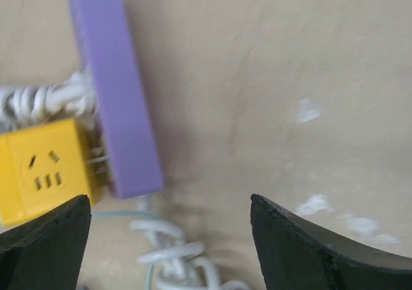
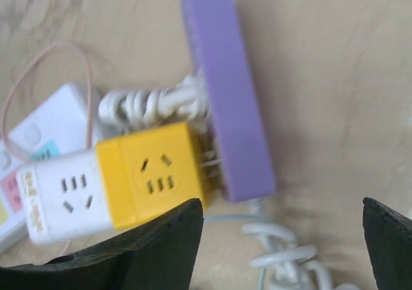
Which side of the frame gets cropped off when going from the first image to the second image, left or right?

Right

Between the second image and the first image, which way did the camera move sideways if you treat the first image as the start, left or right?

Left

